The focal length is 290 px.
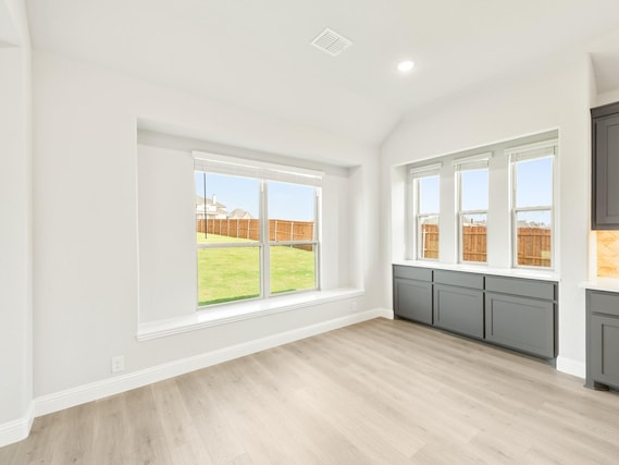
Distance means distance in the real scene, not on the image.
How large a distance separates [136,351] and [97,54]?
2.51 meters

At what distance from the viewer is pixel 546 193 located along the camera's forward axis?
10.9 ft

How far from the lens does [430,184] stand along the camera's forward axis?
4428 millimetres

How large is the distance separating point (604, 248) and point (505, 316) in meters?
1.15

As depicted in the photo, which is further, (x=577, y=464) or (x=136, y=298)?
(x=136, y=298)

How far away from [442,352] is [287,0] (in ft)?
12.0

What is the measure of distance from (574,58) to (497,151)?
45.4 inches

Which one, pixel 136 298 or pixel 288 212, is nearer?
pixel 136 298

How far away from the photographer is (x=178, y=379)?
2747 mm

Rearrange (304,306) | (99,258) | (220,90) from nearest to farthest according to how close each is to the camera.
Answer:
(99,258) → (220,90) → (304,306)

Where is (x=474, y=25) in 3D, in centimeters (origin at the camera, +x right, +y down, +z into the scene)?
(135, -168, 235)

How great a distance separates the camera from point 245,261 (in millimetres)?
3799

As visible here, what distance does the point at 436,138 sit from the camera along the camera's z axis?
3.85 meters

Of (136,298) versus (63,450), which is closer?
(63,450)

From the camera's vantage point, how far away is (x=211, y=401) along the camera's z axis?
2.38 meters

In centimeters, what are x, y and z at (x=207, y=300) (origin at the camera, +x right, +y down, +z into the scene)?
(-122, 81, 349)

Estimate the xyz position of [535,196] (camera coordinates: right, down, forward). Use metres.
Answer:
(2.68, -0.42, 3.41)

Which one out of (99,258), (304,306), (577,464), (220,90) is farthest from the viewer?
(304,306)

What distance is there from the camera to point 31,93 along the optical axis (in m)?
2.20

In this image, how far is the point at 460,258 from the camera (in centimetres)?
413

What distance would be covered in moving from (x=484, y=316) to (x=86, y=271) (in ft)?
13.3

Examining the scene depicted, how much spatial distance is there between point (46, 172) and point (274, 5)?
84.6 inches

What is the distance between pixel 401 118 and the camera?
4.18 m
